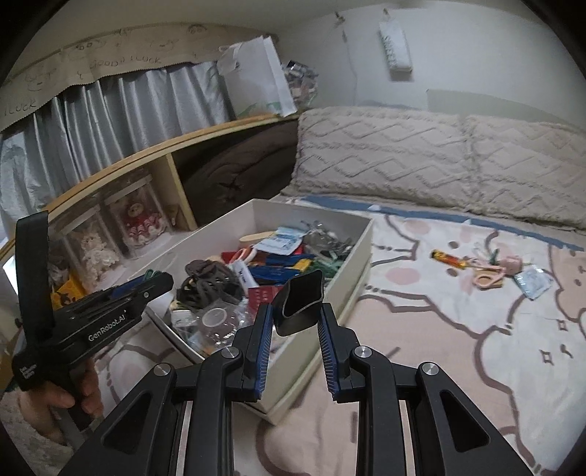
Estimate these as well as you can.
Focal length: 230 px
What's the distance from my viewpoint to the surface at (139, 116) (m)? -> 0.611
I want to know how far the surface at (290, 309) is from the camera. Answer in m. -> 0.114
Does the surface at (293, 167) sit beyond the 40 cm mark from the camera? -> Yes
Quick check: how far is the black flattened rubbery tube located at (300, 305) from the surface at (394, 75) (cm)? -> 129.5
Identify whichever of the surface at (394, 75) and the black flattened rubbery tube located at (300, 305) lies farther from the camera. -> surface at (394, 75)
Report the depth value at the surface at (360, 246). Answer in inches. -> 11.6
